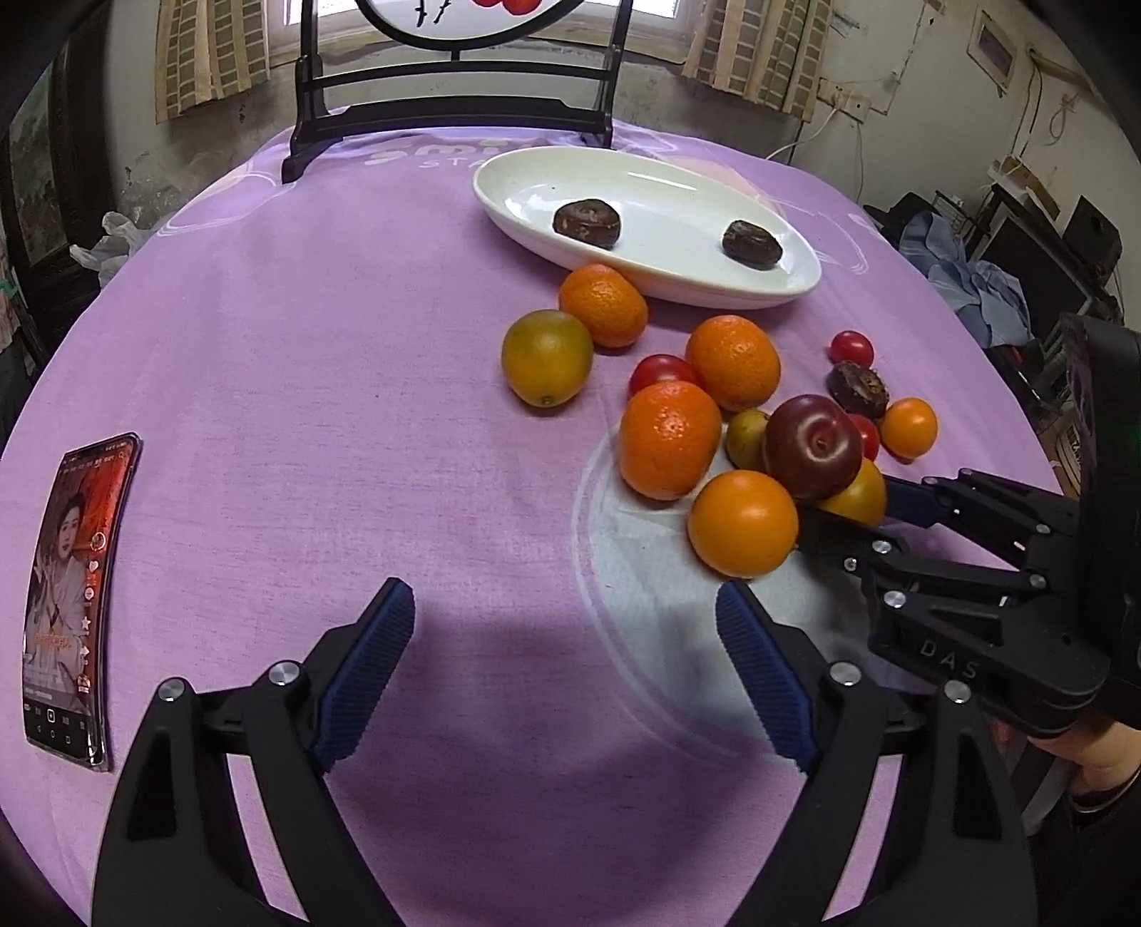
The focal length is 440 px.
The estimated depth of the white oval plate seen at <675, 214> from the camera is 312 mm.
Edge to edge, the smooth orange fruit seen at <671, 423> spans 34 mm.
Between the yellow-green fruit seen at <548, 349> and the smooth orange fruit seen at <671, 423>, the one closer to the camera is the smooth orange fruit.
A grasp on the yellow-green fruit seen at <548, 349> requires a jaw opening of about 37 mm.
